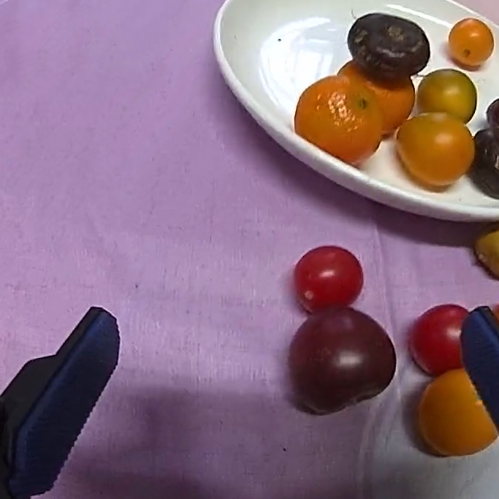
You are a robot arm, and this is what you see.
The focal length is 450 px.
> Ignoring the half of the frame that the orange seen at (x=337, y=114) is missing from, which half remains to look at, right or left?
right
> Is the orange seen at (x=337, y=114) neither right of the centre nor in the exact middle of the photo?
no
